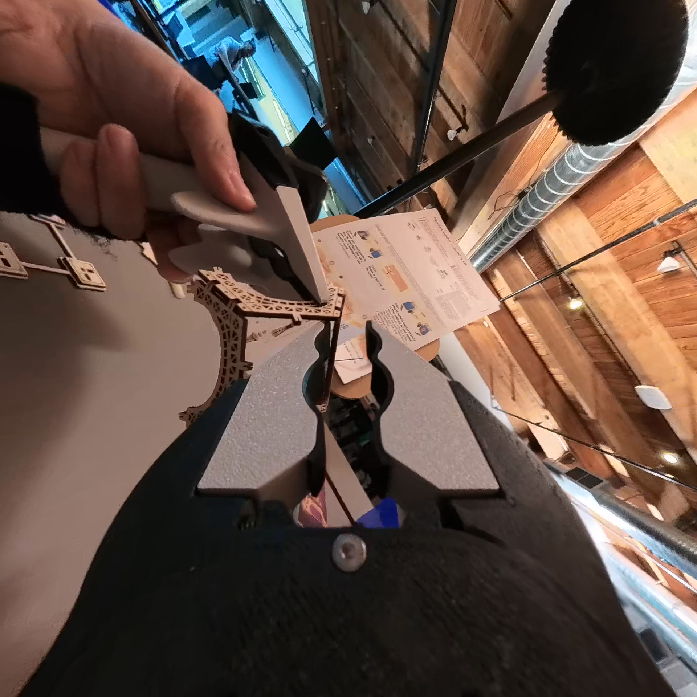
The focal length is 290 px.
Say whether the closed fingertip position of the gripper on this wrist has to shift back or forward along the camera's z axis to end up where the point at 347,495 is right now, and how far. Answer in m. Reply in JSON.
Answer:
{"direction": "forward", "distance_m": 0.368}

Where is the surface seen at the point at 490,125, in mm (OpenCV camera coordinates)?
(1529, -2398, 3139)

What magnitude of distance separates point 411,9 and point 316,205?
4754mm

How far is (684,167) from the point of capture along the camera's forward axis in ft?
5.78

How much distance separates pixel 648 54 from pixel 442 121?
4.17 m

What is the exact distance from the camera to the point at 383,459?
7.1 cm

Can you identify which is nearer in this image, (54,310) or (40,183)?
(40,183)

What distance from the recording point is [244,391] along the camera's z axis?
0.09 metres

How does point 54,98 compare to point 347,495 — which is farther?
point 347,495

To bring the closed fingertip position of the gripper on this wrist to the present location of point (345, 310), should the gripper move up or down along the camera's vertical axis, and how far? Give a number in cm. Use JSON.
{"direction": "up", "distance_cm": 5.2}

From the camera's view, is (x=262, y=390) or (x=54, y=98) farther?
(x=54, y=98)

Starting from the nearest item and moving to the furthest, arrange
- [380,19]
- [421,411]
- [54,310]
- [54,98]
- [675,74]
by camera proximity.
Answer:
[421,411], [54,98], [54,310], [675,74], [380,19]

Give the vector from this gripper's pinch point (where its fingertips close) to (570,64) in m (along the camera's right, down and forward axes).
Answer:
(0.680, -0.856, 0.742)

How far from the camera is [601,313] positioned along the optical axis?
114.52 inches

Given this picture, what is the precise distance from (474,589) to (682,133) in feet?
9.64

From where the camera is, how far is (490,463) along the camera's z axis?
0.07 meters

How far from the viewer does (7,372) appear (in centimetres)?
14.9

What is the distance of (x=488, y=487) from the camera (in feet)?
0.21

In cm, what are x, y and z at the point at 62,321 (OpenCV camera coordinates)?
(-18.9, -1.8, 19.4)

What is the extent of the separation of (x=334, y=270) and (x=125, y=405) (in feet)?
1.30

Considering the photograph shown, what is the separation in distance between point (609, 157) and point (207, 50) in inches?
227.40

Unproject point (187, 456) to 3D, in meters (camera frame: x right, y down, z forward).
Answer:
(-0.038, 0.026, 0.070)

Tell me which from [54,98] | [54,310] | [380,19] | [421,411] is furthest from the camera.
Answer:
[380,19]

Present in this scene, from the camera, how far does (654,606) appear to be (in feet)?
15.61

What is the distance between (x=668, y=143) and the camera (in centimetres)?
177.4

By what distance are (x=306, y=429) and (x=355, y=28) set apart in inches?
263.55

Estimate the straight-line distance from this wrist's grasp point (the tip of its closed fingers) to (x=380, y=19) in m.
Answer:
6.07
